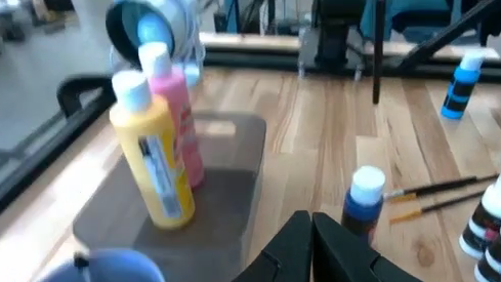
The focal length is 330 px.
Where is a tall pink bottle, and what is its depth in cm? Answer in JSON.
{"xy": [167, 80], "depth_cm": 32.1}
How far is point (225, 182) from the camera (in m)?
0.42
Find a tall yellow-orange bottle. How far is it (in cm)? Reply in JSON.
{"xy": [139, 114], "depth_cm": 27.4}
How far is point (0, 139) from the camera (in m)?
2.05
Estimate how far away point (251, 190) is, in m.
0.41
